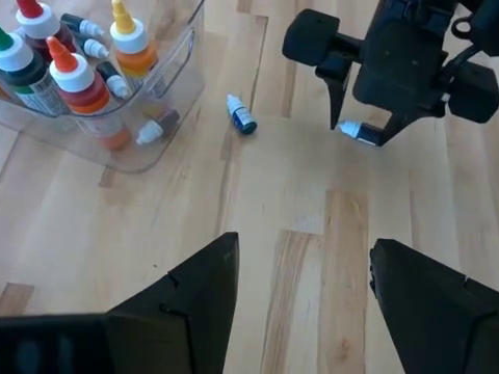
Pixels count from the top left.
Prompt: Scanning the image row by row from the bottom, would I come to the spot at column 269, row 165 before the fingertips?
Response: no

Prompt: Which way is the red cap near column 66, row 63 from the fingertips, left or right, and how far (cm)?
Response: left by 17.5

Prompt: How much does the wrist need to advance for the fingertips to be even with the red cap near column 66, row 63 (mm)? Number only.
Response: 178

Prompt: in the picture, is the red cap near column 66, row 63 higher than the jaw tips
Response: yes

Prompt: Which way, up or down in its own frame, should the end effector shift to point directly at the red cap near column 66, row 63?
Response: up

